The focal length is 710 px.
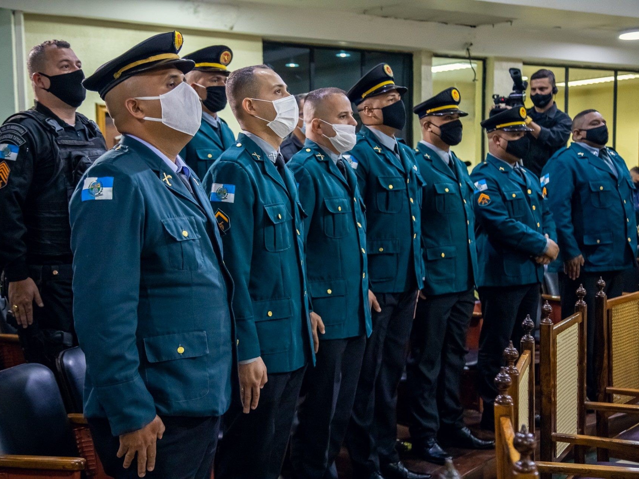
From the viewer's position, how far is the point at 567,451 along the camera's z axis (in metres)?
2.45

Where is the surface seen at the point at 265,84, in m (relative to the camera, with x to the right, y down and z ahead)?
(-0.17, -0.50, 2.27)

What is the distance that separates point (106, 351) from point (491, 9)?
5.45 metres

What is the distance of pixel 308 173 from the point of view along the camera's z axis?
2560 mm

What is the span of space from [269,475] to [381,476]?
0.79 metres

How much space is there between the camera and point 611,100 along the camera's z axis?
8.44m

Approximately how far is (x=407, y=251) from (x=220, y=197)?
42.4 inches

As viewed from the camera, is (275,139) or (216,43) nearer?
(275,139)

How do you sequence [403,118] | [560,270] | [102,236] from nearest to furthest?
[102,236] < [403,118] < [560,270]

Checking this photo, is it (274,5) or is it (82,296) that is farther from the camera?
(274,5)

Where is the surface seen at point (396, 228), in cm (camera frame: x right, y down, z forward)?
(32, -4, 293)

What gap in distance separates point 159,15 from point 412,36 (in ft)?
8.11

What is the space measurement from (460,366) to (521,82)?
2.09 m

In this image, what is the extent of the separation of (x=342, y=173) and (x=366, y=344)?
2.22 ft

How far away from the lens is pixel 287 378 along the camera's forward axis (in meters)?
2.16

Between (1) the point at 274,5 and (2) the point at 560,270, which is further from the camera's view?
(1) the point at 274,5

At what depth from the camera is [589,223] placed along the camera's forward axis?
13.6 ft

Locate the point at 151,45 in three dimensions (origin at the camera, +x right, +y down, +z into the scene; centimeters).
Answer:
(-38, -44, 162)

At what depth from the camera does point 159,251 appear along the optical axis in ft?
5.01

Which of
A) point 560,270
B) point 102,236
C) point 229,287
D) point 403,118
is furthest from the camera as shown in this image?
point 560,270

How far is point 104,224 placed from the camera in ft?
4.78

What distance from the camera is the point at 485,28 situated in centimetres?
695

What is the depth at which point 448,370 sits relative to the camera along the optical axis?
10.9 feet
